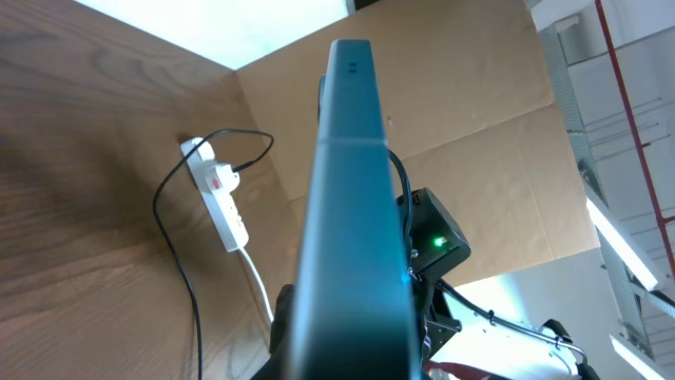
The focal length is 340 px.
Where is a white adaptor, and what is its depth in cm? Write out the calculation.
Location: (216, 179)
Endpoints: (201, 145), (246, 242)
Apparent size = √((246 - 201)² + (242 - 145)²) = 107 px
True size ≈ 19.2 cm
Depth = focal length · true size / apparent size = 340 · 19.2 / 107 = 61.0 cm
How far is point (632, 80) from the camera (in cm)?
283.6
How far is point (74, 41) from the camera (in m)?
0.436
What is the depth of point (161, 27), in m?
0.624
